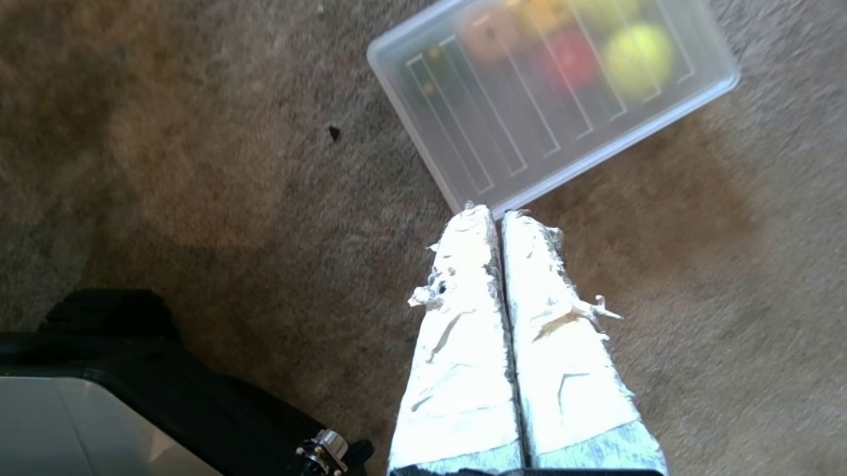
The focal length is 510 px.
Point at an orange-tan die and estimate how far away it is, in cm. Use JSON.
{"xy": [490, 34], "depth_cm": 45.2}
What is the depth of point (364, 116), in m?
0.519
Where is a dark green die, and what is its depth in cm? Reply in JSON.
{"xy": [431, 75], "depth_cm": 45.0}
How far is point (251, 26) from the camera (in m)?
0.508
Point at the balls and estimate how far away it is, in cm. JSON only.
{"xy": [638, 58], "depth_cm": 44.9}
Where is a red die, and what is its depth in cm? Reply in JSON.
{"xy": [570, 58], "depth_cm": 45.3}
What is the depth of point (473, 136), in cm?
45.3
